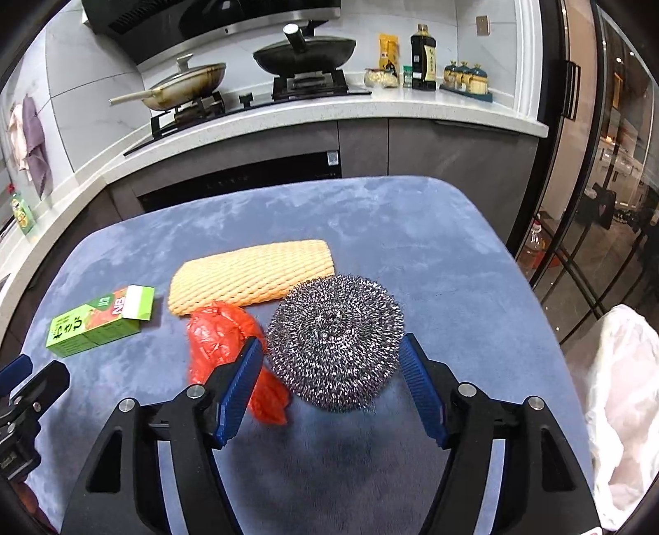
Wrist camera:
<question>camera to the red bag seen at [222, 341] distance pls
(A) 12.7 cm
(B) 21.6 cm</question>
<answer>(A) 12.7 cm</answer>
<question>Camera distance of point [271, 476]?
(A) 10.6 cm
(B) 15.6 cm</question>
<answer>(A) 10.6 cm</answer>
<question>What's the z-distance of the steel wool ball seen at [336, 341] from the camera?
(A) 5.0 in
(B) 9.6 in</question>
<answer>(A) 5.0 in</answer>
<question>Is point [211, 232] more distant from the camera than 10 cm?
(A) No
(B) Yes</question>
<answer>(B) Yes</answer>
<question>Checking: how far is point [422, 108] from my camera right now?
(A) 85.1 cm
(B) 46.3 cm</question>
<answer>(B) 46.3 cm</answer>
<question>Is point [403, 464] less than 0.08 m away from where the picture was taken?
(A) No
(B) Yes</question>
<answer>(A) No</answer>
